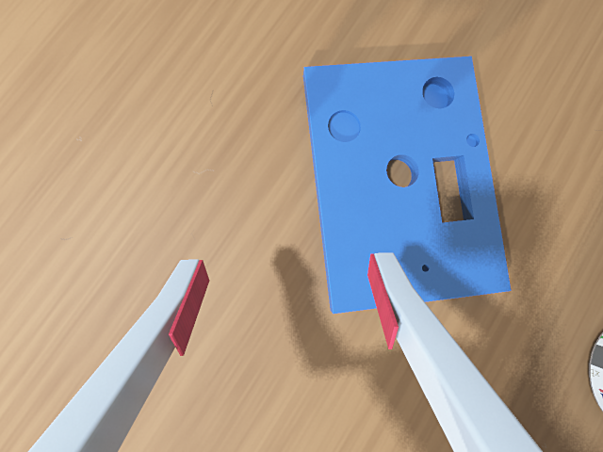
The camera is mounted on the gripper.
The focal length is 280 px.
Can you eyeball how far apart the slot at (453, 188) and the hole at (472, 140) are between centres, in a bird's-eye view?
roughly 4.0 cm
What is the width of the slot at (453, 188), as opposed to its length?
roughly 2.4 cm
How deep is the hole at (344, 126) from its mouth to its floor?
roughly 0.3 cm
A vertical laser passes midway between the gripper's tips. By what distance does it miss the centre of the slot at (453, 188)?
roughly 13.0 cm
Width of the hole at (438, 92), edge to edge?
roughly 2.5 cm
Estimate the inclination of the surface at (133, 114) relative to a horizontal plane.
roughly 0°
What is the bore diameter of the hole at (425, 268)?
roughly 0.5 cm
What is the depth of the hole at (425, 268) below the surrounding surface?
roughly 0.5 cm
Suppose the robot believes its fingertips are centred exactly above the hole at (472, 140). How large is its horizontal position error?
roughly 16.2 cm
